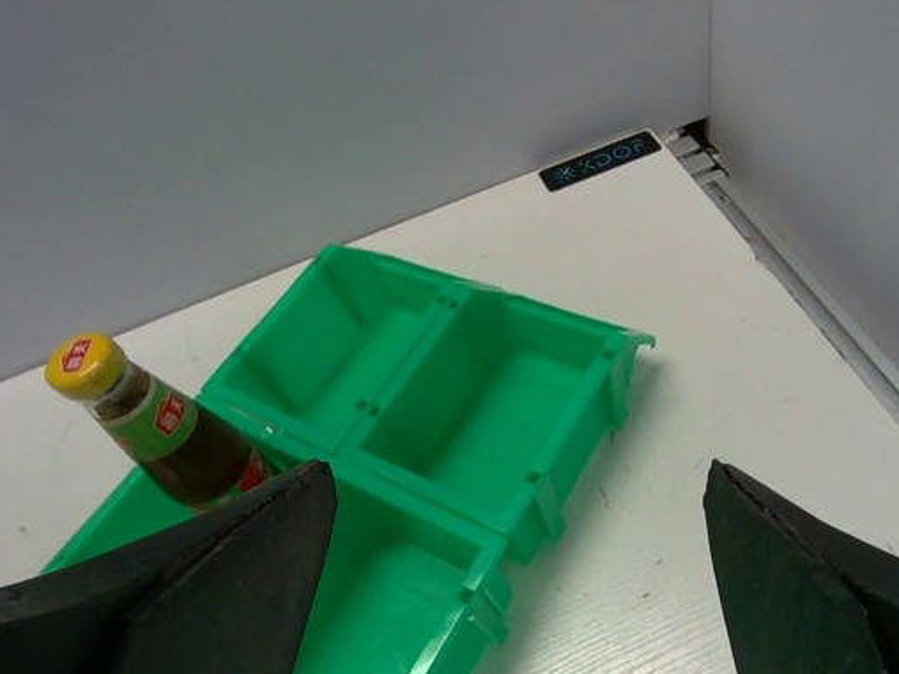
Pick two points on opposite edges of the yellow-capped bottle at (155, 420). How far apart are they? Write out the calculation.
Real size ≈ 3.9 cm
Edge pixels: (127, 452), (181, 393)
Size in pixels = √((181 - 127)² + (452 - 393)²) = 80 px
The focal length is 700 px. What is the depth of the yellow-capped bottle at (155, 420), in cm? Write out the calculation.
Depth = focal length × real size / size in pixels = 700 × 3.9 / 80 = 34.1 cm
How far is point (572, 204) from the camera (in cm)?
60.6
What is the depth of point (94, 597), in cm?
7.6
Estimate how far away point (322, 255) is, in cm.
50.5
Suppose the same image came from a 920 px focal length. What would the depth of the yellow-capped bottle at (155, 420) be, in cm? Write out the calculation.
Depth = focal length × real size / size in pixels = 920 × 3.9 / 80 = 44.9 cm
